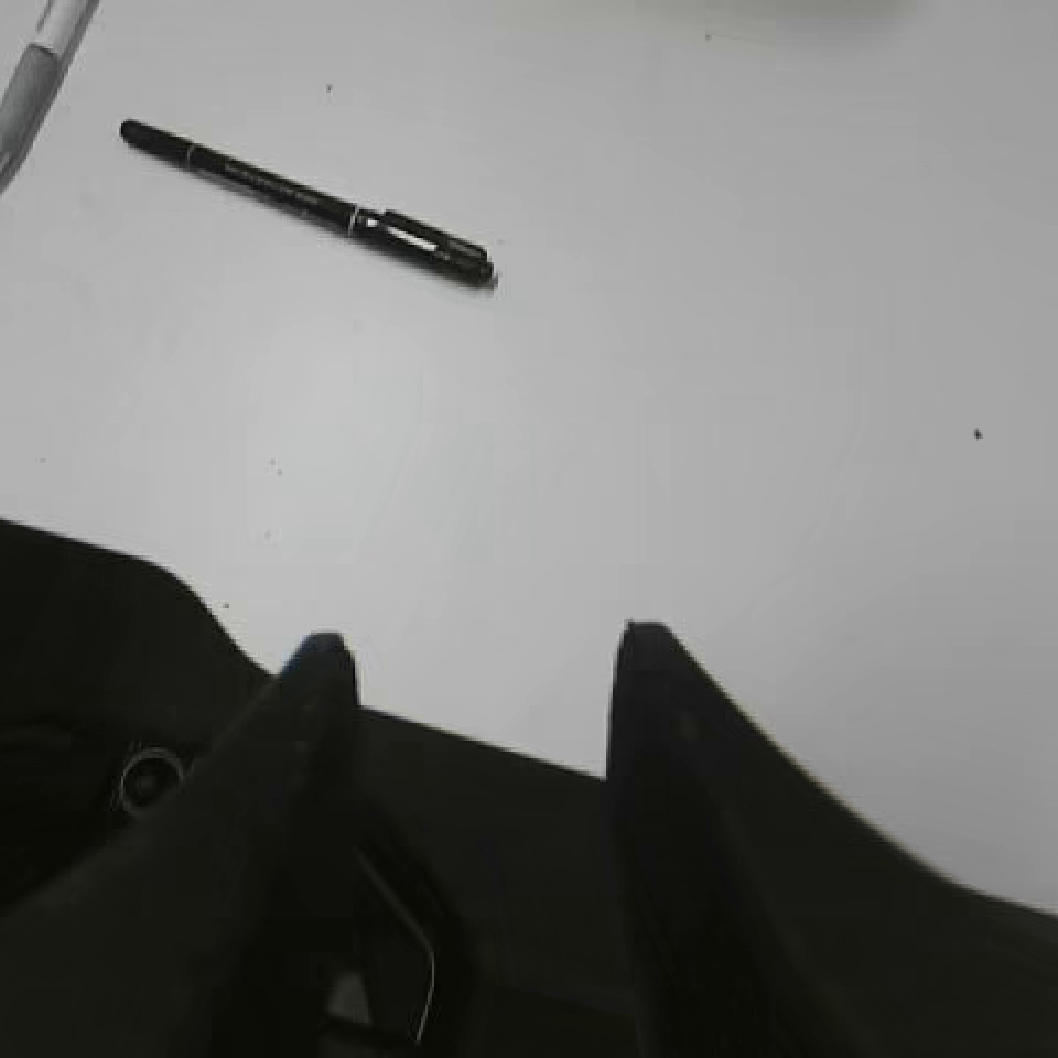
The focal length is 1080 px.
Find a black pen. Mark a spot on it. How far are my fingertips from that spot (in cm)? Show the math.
Where the fingertips would meet: at (488, 715), depth ≈ 12.1 cm
Black pen: at (307, 203), depth ≈ 35.9 cm
Forward = object depth − fingertip depth = 35.9 − 12.1 = 23.8 cm
Right of the fingertips ≈ -6.2 cm
Down from the fingertips ≈ -12.0 cm
Straight-line distance = √(forward² + right² + down²) = √(23.8² + (-6.2)² + (-12.0)²) = 27.4 cm
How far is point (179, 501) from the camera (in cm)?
34.4
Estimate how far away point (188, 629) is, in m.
0.35
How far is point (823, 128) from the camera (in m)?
0.37
